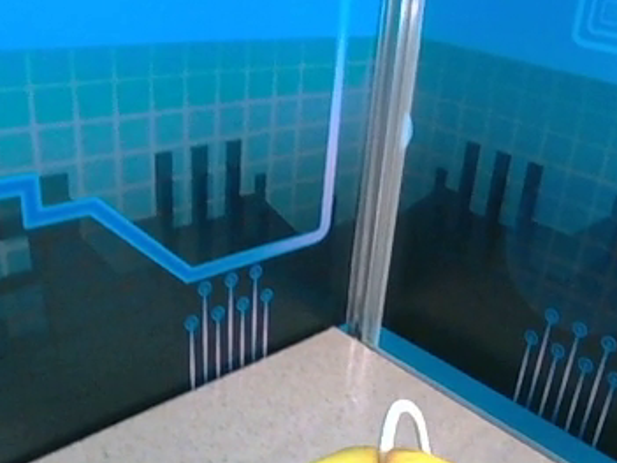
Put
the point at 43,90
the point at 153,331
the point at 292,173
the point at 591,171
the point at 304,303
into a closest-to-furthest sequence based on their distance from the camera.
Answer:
the point at 43,90
the point at 591,171
the point at 153,331
the point at 292,173
the point at 304,303

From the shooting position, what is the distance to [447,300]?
35.55 inches

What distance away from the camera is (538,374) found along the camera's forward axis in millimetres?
818

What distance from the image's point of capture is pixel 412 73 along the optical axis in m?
0.850

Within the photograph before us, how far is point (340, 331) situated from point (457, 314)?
0.171m

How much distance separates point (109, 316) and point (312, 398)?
0.257 m

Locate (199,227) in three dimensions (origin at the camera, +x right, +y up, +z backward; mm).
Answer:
(-117, 4, -761)

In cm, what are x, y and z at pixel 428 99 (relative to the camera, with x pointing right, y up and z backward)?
(15.0, 16.4, -84.7)

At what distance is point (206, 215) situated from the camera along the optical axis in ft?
2.504

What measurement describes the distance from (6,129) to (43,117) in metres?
0.032

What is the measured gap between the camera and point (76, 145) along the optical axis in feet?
2.084

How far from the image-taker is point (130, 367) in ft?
2.500

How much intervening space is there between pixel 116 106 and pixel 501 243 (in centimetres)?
46.2

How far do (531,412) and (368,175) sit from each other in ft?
1.215

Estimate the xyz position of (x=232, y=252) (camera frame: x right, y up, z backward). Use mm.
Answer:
(-86, -25, -808)

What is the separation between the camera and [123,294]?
725mm

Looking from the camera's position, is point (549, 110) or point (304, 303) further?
point (304, 303)

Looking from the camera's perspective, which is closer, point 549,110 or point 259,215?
point 549,110

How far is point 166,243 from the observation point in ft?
2.427

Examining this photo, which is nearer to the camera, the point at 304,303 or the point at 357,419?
the point at 357,419

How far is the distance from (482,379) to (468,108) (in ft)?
1.160

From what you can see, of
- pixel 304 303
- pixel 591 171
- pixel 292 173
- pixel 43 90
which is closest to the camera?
pixel 43 90

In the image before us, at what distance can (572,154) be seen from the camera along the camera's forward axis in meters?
0.722
